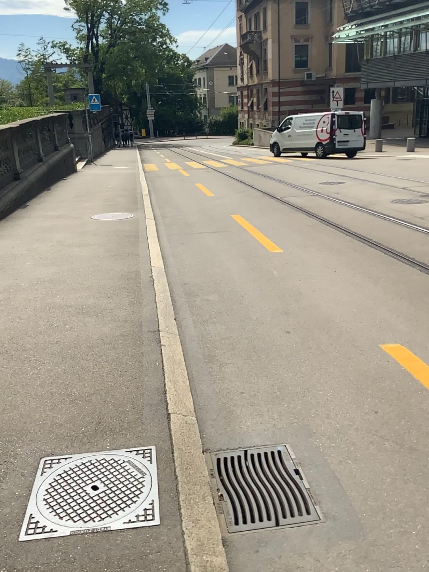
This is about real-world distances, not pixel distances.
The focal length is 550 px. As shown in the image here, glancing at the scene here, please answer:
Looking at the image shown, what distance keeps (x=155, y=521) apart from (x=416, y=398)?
1.68m

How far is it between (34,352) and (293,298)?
2.13 m

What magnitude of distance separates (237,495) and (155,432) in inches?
20.7

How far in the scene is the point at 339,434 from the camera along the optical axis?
2.74 m

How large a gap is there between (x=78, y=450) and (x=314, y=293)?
8.90ft

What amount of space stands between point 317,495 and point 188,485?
0.54 metres

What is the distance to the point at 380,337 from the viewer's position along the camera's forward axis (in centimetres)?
385

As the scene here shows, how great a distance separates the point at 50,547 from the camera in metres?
1.97

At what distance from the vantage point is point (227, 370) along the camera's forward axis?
3449 millimetres

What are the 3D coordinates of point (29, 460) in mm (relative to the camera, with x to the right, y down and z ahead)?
(-823, 777, 2472)

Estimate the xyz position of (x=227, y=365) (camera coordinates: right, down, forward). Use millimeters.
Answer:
(81, 509, 3518)

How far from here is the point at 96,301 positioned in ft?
15.2

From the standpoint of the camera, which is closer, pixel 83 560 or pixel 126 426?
pixel 83 560

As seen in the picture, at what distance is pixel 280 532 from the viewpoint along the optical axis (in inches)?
83.7

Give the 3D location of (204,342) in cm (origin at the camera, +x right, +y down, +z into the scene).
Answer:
(-7, 40, 387)

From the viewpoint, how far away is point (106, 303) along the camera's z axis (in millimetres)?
4570

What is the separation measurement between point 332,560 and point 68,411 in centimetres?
151

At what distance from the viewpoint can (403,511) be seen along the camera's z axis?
2.20m

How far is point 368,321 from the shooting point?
4101mm
